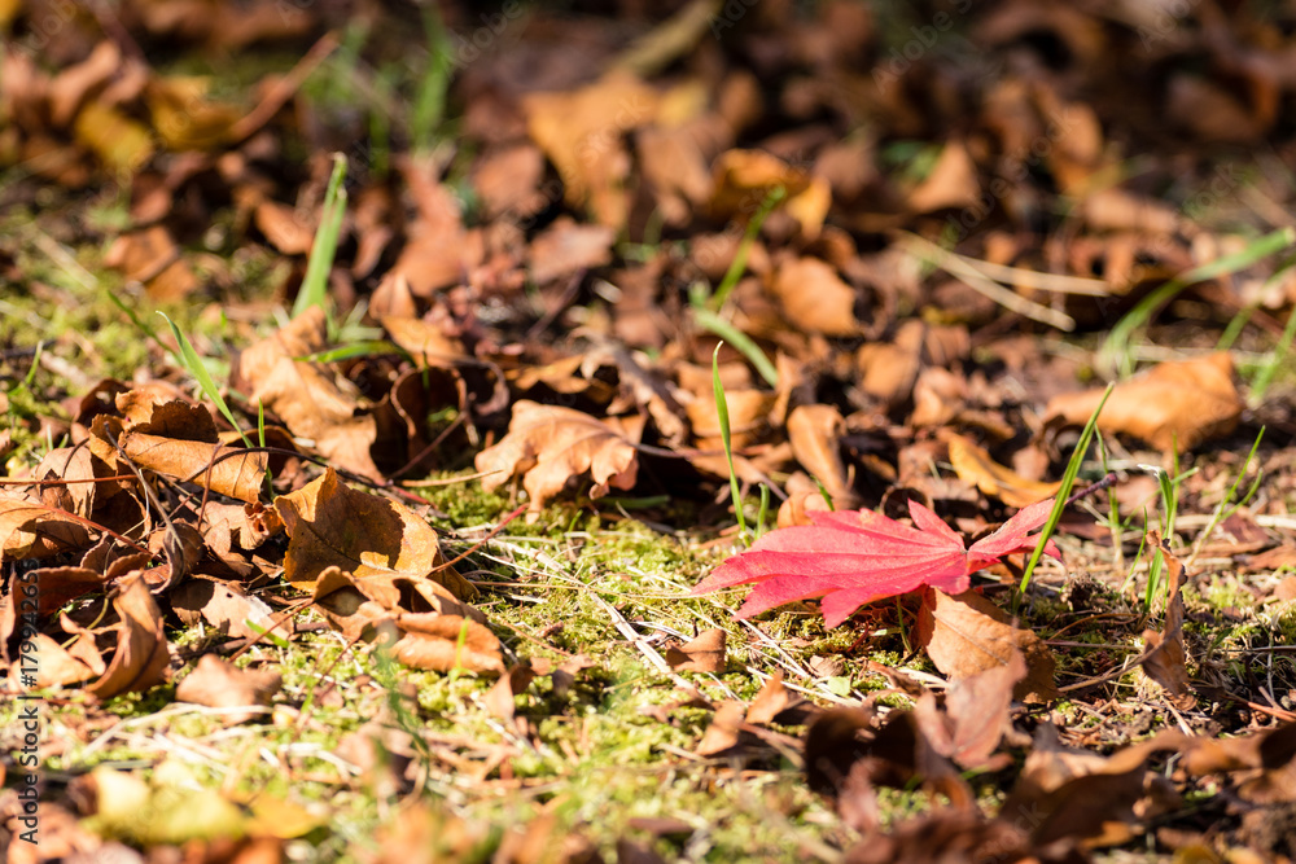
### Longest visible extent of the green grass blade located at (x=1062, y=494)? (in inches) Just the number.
1.7

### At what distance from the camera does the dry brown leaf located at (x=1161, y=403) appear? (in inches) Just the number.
10.8

